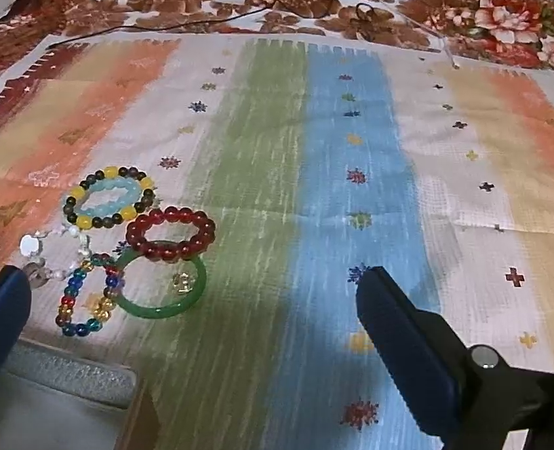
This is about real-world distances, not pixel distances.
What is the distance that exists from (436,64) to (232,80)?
13.89 inches

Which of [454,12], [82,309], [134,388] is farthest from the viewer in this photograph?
[454,12]

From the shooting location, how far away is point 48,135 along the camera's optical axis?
1.396 feet

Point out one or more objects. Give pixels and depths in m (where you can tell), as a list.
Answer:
- yellow-and-dark bead bracelet (109,197)
- floral bedspread (491,19): 0.725 m
- open empty box (58,445): 0.191 m
- dark red bead bracelet (171,233)
- multicoloured bead bracelet (89,294)
- green bangle (161,287)

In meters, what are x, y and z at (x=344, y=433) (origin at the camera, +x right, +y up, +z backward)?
(0.045, -0.125, -0.216)

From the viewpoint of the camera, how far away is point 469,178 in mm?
392

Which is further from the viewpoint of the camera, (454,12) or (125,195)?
(454,12)

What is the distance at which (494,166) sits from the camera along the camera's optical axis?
409mm

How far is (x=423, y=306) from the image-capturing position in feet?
0.94

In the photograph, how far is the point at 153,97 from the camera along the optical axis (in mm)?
495

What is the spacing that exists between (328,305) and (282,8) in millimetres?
691

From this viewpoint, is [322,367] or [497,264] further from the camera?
[497,264]

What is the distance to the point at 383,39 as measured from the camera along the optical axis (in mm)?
675

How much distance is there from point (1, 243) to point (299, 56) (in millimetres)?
505

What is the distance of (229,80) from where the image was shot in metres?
0.53

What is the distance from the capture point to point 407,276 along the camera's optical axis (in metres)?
0.31

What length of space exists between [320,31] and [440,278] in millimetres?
546

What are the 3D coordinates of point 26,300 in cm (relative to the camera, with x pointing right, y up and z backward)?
(-6.8, -2.4, -9.5)
